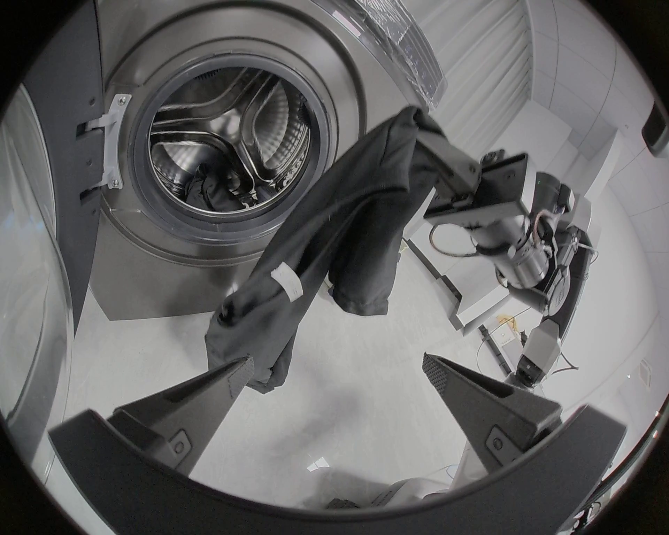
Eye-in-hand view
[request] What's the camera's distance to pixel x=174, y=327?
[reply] In camera coordinates, pixel x=174, y=327 has a depth of 39.0 centimetres.
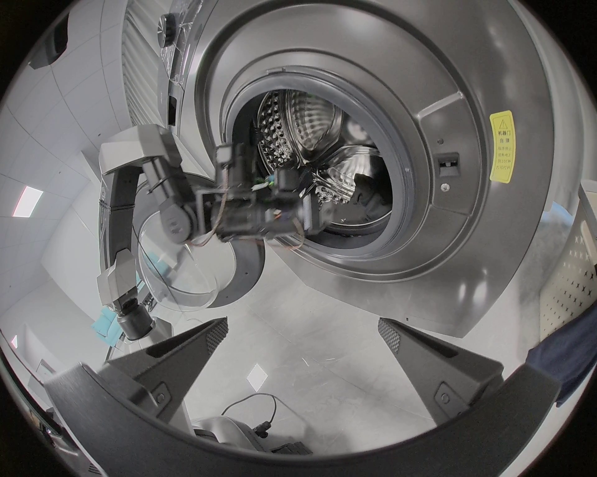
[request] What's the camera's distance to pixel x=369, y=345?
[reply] In camera coordinates, pixel x=369, y=345 has a depth of 40.5 centimetres.
